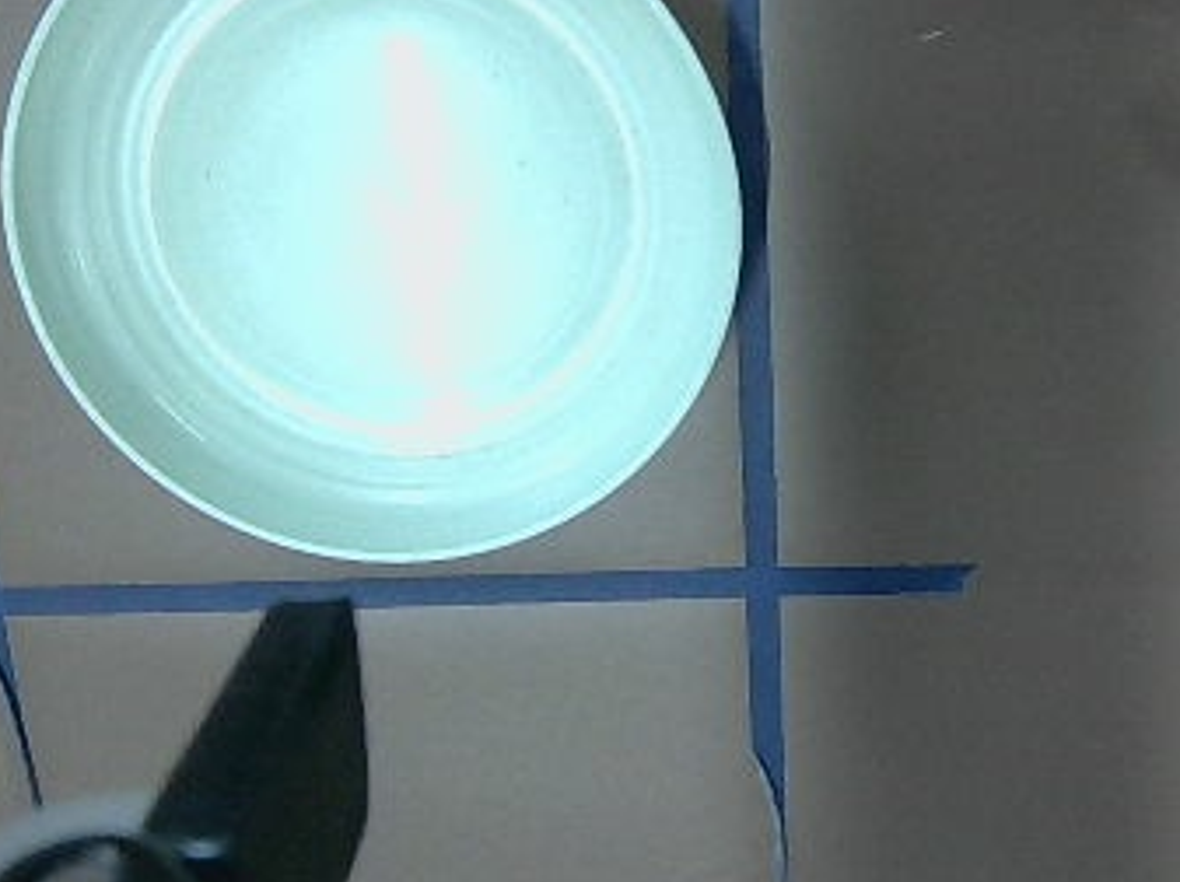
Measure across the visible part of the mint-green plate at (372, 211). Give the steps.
True span ≈ 19.8 cm
Edge pixels: (5, 203), (737, 203)
Apparent span = 737 - 5 = 732 px
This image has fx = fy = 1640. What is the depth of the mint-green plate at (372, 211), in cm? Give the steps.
Depth = focal length * true span / apparent span = 1640 * 19.8 / 732 = 44.4 cm
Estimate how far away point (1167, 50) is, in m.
0.443
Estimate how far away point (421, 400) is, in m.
0.472
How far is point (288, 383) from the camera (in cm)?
47.2
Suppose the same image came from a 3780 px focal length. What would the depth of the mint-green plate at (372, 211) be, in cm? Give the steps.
Depth = focal length * true span / apparent span = 3780 * 19.8 / 732 = 102.2 cm
